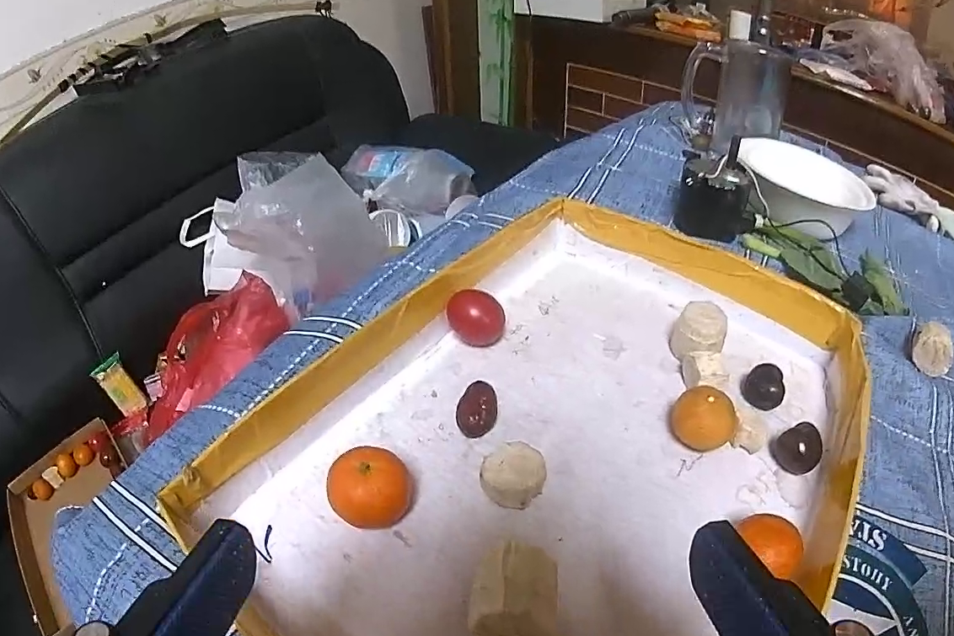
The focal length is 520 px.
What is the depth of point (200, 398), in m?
0.502
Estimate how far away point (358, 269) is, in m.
0.616
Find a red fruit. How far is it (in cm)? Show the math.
Pixel: (476, 318)
Edge pixels: (447, 317), (505, 317)
Size in the image = 505 - 447 = 58 px
Physical size ≈ 3.0 cm
Distance from the camera = focal length · physical size / size in the image = 520 · 3.0 / 58 = 26.9 cm
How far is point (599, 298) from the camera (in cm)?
30.9
